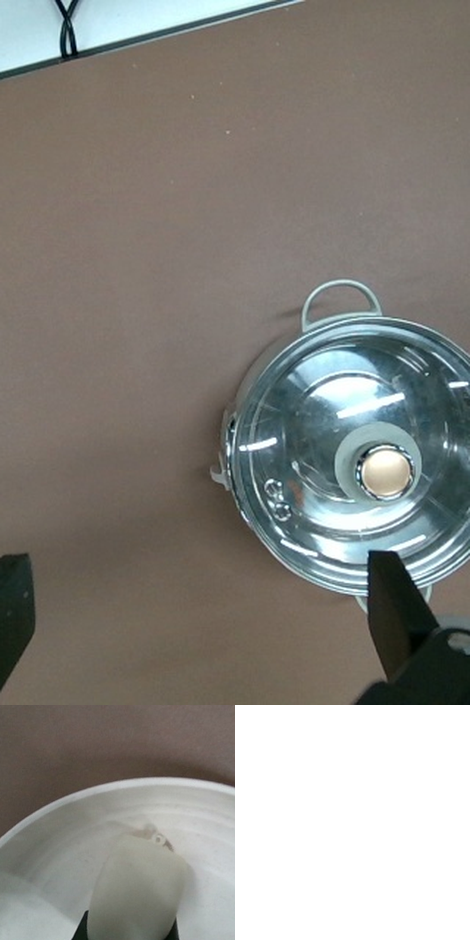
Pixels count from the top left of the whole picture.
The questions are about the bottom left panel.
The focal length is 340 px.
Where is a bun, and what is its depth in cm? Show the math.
Location: (135, 901)
Opposite edges: (91, 897), (172, 923)
Span in pixels = sqrt((172 - 91)^2 + (923 - 897)^2) = 85 px
Real span: about 3.3 cm
Depth = focal length * real span / span in pixels = 340 * 3.3 / 85 = 13.2 cm
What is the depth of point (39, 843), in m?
0.15
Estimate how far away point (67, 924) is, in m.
0.17
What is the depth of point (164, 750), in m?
0.15
